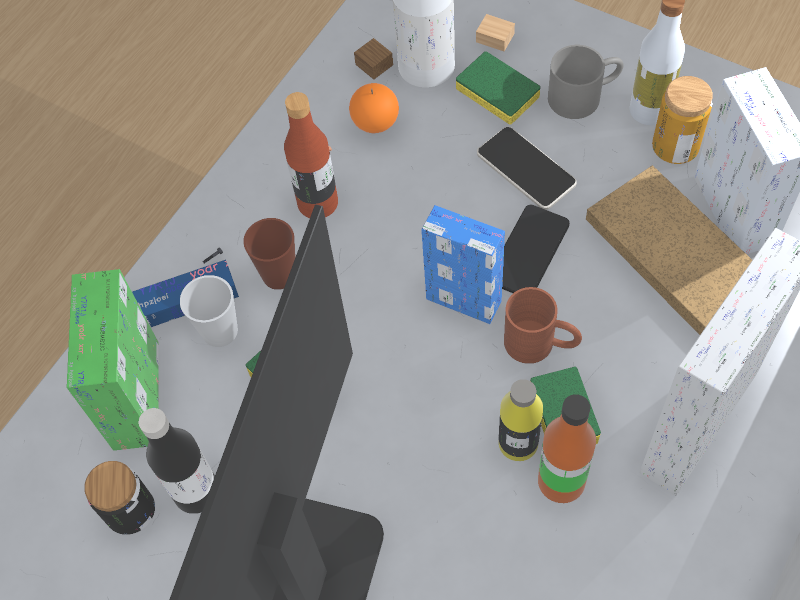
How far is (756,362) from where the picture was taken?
1.344 m

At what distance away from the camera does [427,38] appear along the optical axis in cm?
166.3

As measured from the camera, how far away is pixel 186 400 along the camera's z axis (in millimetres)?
1525

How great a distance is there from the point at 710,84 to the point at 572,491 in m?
0.703

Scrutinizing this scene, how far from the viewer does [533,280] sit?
1576mm

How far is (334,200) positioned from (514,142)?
28.2 cm

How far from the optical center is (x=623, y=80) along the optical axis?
1.745 m

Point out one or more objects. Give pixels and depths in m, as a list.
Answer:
- phone (526, 168): 1.666 m
- block (373, 58): 1.755 m

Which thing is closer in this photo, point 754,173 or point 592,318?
point 754,173

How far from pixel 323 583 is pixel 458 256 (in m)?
0.434

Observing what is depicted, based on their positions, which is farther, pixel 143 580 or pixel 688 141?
pixel 688 141

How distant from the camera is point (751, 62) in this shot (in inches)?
104.66

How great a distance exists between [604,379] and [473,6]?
2.222ft

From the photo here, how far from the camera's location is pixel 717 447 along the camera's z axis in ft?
4.769

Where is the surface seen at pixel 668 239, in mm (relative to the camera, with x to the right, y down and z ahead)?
(368, -83, 1572)

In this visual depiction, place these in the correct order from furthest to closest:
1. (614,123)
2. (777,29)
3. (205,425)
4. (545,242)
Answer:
(777,29), (614,123), (545,242), (205,425)

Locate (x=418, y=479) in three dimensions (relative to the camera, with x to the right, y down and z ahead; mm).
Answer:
(23, 228, 1455)

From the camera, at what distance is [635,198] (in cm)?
160.7
